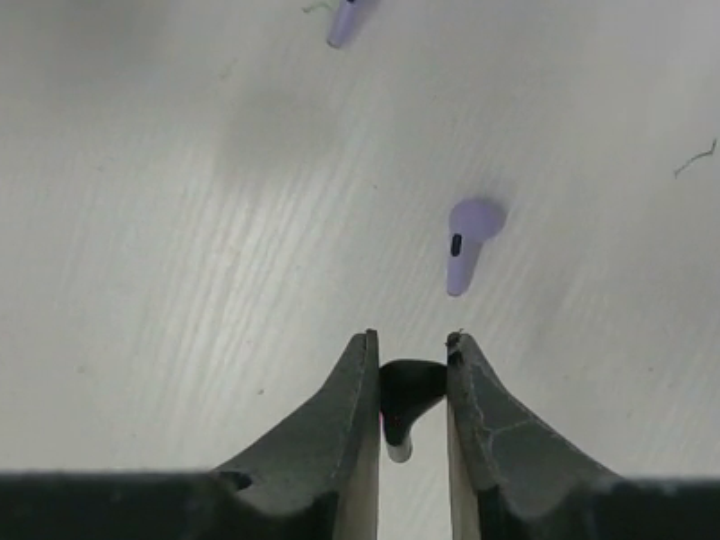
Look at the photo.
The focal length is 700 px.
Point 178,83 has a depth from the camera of 25.1 centimetres.
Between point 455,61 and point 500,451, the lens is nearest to point 500,451.
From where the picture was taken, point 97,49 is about 25.6 centimetres away.
